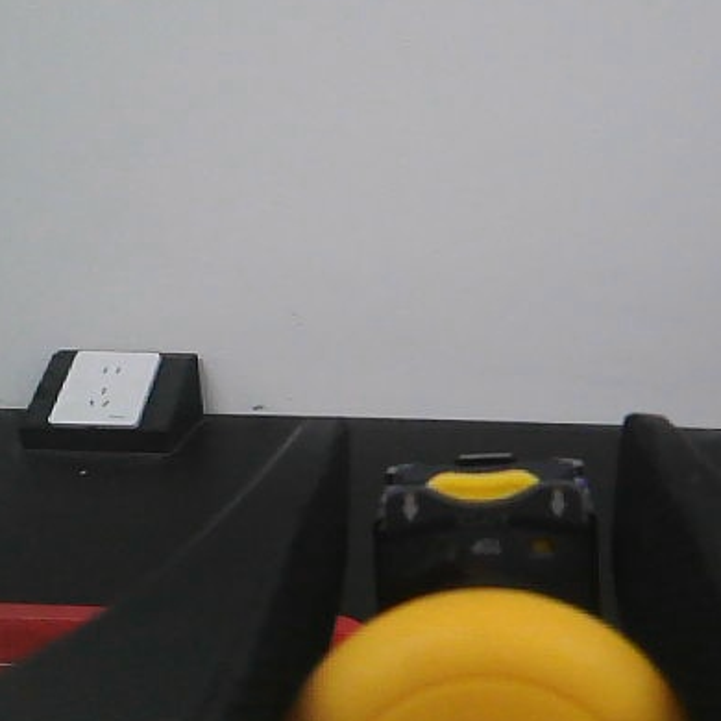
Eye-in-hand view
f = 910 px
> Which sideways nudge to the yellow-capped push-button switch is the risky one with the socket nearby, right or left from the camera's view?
Left
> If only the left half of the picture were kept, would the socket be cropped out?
No
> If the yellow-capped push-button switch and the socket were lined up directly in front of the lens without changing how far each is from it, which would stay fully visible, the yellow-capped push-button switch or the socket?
The yellow-capped push-button switch
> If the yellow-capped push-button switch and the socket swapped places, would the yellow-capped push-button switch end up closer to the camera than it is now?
No
